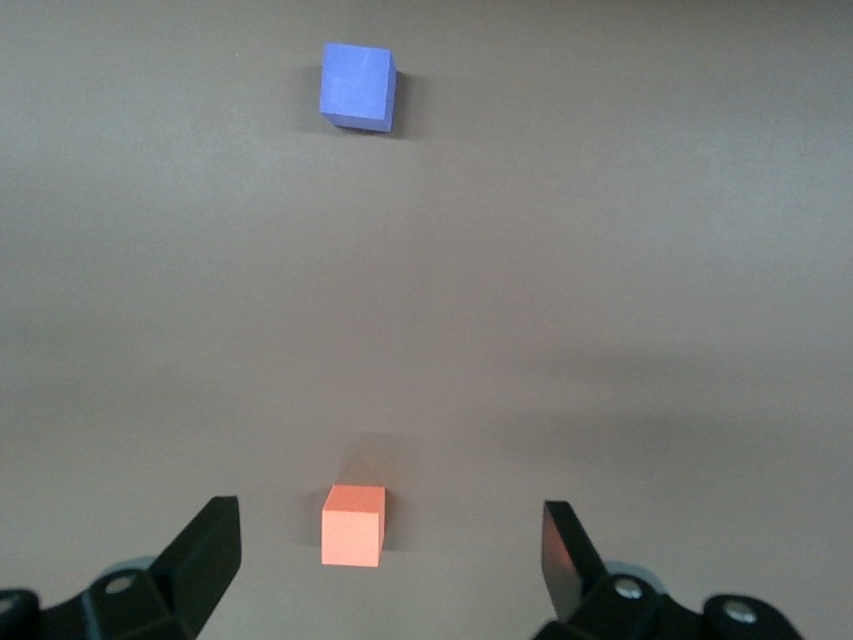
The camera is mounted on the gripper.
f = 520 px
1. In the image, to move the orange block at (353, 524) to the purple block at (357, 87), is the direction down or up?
up
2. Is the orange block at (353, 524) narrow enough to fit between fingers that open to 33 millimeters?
no
